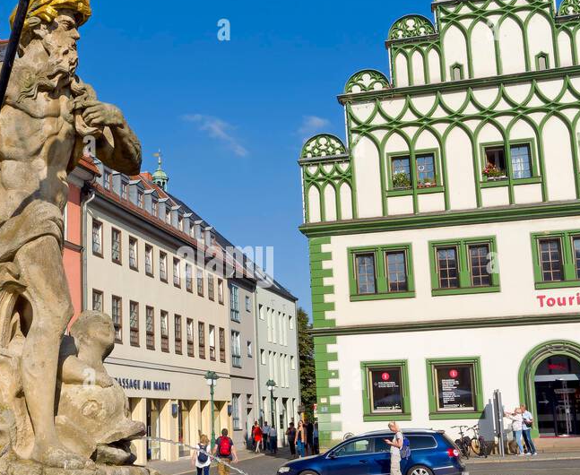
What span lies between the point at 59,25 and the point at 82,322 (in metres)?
1.89

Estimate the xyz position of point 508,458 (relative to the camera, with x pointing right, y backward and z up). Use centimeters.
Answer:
(688, -2551, -699)

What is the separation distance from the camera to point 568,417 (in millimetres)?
28413

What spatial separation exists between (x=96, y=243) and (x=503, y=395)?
16771 mm

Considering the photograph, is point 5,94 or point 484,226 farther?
point 484,226

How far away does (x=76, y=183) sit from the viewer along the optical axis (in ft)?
103

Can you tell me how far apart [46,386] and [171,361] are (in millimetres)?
34891

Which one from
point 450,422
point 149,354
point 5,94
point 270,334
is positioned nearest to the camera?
point 5,94

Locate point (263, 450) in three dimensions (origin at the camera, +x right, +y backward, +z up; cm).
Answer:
(-145, -4294, -1157)

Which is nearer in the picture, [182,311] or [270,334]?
[182,311]

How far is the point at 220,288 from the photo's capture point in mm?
48981

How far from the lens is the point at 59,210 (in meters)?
4.94

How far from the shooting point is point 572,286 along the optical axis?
95.6 ft

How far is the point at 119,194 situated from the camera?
118 feet

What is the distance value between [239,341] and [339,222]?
2276 centimetres

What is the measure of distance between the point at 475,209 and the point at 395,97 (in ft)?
17.2

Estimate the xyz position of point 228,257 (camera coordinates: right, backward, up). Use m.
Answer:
(-4.18, -53.92, -1.38)

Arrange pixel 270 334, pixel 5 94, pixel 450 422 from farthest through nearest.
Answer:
pixel 270 334 → pixel 450 422 → pixel 5 94

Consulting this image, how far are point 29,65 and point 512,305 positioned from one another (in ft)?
86.0

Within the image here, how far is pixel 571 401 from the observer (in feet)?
93.9

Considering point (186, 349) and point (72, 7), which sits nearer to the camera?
point (72, 7)

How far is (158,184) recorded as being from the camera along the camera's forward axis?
5355 cm

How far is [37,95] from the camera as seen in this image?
196 inches
